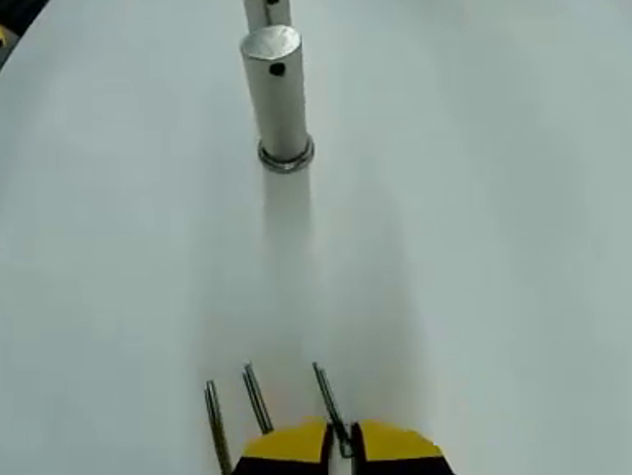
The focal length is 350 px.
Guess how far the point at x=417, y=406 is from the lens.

11.8 cm

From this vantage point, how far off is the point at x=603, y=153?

16.5 cm

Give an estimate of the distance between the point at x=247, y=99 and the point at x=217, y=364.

13.1 cm

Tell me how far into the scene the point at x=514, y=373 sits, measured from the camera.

12.1 cm

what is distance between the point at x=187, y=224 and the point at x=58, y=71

20.9 cm

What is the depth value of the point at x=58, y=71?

20.1 cm

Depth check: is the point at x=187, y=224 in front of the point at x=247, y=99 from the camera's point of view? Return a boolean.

True

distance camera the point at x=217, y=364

12.5 cm

